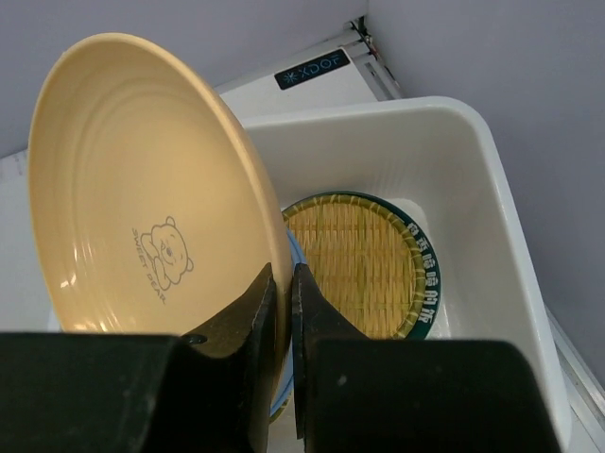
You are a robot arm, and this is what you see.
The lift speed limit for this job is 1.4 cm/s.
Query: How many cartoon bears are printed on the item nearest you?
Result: There is one cartoon bear printed on it.
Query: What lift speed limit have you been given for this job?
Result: 1.4 cm/s
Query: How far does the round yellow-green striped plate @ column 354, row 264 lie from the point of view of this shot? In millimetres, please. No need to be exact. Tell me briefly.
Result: About 379mm.
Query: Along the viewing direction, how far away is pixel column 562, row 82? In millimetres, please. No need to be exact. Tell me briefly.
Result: Close to 297mm.
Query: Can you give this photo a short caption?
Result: Gripper holding a dish above a white bin
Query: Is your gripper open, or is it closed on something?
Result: It is closed on the rim of a cream-coloured plate or bowl.
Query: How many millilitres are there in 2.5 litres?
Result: 2500 millilitres
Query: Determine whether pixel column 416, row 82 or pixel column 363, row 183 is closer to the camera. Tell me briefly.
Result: Pixel column 363, row 183, I think.
